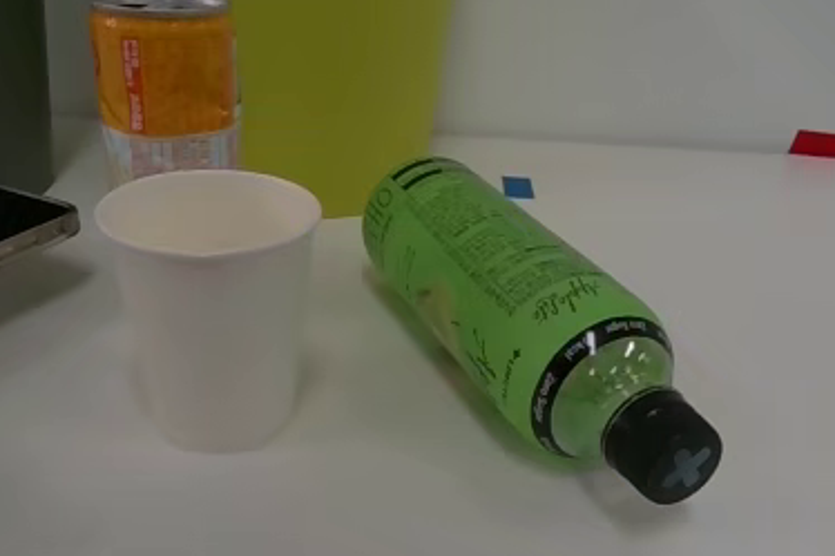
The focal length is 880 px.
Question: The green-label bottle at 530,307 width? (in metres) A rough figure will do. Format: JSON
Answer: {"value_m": 0.06}

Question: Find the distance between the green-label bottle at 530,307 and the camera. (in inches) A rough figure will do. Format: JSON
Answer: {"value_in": 12}

